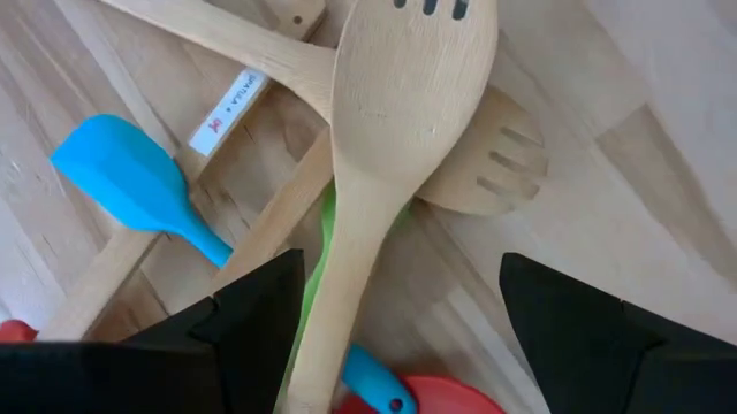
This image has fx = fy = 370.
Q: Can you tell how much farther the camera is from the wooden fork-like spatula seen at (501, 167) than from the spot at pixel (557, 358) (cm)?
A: 8 cm.
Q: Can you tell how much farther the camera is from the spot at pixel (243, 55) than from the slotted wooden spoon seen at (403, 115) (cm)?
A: 2 cm.
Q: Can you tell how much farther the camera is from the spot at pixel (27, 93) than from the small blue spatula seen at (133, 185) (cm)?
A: 3 cm.
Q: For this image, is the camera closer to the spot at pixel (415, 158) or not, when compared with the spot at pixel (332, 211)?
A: Yes.
